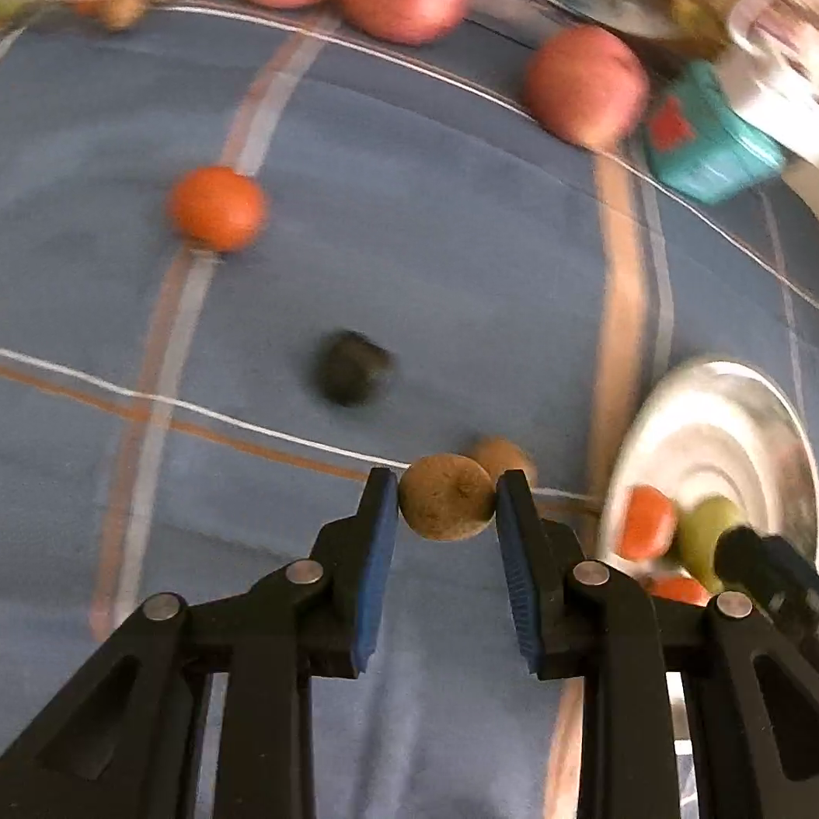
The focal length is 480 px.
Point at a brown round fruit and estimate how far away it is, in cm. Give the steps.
Location: (447, 497)
Opposite edges: (446, 454), (446, 540)
Span in pixels = 540 - 454 = 86 px
Real span ≈ 2.4 cm
Depth = focal length · real span / span in pixels = 480 · 2.4 / 86 = 13.4 cm
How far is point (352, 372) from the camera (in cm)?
17.4
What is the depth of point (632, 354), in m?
0.248
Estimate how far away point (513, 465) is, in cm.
18.5
